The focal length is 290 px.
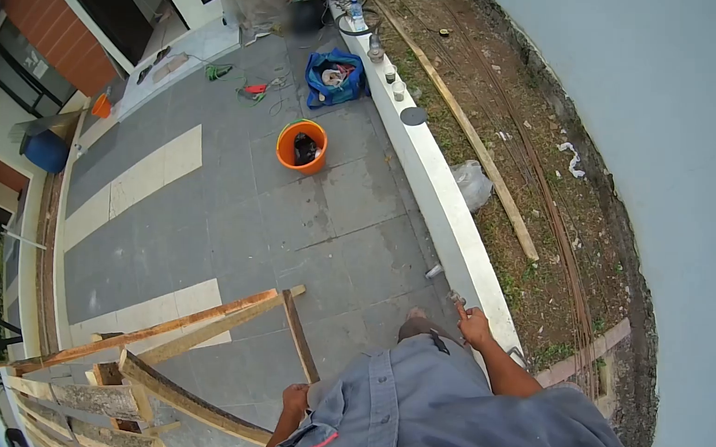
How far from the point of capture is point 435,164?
3.731 ft

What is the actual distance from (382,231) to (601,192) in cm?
131.6

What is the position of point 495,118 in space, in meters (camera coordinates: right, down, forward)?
(0.820, -0.635, 1.496)

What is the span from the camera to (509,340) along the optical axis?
90.0cm

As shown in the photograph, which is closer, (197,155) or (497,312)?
(497,312)

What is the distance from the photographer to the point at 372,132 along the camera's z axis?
5.416 ft

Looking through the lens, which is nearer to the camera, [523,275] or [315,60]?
[523,275]

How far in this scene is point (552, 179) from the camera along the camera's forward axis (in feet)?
4.340

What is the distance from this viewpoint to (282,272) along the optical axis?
1.515 m

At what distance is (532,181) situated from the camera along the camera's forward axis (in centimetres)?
134.1

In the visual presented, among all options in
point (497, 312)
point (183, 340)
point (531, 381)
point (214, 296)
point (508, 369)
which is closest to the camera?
point (531, 381)

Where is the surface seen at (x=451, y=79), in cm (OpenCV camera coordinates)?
(58.4, -91.9, 159.8)

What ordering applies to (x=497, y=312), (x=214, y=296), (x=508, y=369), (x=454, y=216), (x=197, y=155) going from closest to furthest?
1. (x=508, y=369)
2. (x=497, y=312)
3. (x=454, y=216)
4. (x=214, y=296)
5. (x=197, y=155)

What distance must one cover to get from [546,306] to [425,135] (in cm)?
100.4

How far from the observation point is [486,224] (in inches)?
52.30

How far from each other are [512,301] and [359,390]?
1.100 m

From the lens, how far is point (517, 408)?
22.5 centimetres

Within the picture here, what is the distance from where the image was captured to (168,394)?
0.415 meters

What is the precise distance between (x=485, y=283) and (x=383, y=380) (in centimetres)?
76.6

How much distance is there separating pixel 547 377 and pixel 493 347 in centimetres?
95.6

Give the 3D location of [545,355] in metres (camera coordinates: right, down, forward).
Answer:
(0.907, 0.654, 1.073)

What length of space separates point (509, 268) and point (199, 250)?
5.805 feet

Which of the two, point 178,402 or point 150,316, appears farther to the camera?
point 150,316
